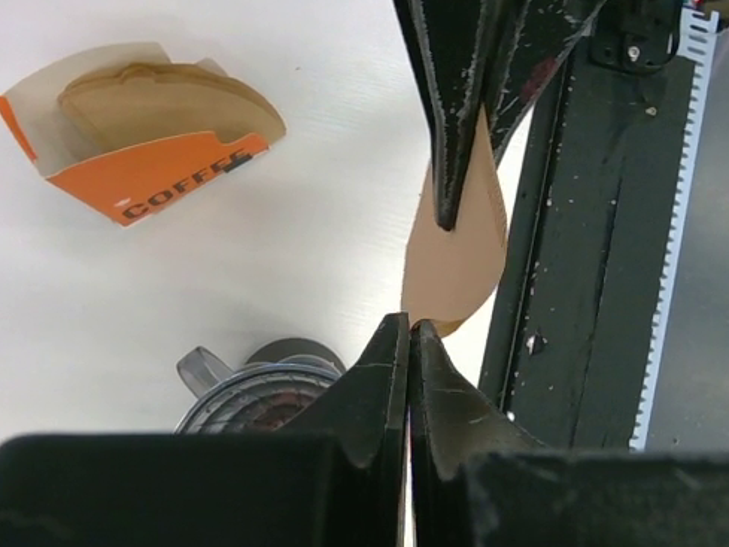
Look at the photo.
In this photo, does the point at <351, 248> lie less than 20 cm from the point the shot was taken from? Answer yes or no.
no

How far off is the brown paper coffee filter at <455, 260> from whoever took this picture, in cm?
about 16.9 cm

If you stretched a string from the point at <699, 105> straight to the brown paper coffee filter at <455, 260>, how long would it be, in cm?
about 45.6 cm

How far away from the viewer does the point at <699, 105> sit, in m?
about 0.500 m

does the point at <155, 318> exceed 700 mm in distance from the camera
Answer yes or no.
no

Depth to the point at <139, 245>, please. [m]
about 0.459 m

